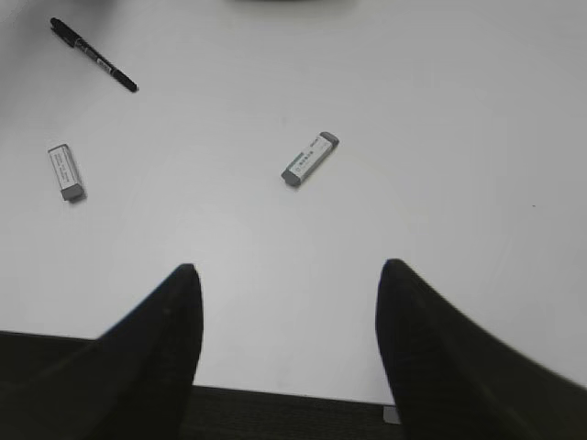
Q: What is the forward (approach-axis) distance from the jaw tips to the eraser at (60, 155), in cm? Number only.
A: 28.2
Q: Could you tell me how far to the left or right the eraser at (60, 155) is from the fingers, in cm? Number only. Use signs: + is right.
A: -19.6
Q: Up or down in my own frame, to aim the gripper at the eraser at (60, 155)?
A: down
